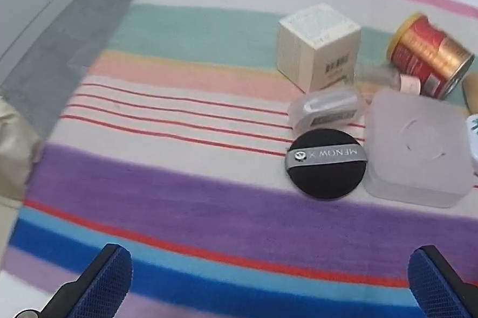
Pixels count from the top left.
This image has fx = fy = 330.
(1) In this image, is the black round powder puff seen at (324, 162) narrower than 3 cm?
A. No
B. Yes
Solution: A
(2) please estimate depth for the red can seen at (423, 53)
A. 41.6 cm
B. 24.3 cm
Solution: B
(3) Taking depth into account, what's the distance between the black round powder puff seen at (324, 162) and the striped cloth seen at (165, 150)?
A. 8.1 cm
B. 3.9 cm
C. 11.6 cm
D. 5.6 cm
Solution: C
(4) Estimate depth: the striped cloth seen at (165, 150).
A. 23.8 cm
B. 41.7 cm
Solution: A
